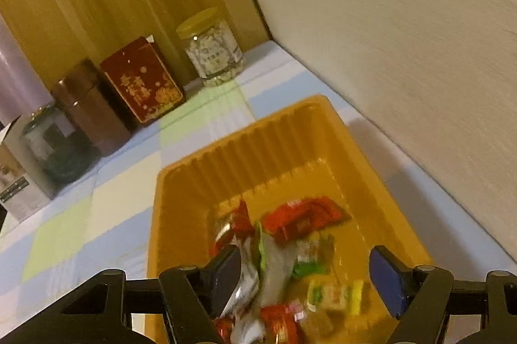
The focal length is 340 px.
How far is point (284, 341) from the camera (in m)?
0.232
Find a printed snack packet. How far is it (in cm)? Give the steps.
Location: (294, 220)
Opposite edges: (267, 232), (334, 202)
Size in pixels = sqrt((334 - 267)^2 + (232 - 202)^2) = 73 px
True size ≈ 7.1 cm
Depth = focal length * true size / size in pixels = 340 * 7.1 / 73 = 33.1 cm
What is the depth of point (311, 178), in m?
0.378
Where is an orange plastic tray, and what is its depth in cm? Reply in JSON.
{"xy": [297, 152], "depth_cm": 38.7}
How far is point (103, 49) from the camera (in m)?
0.604
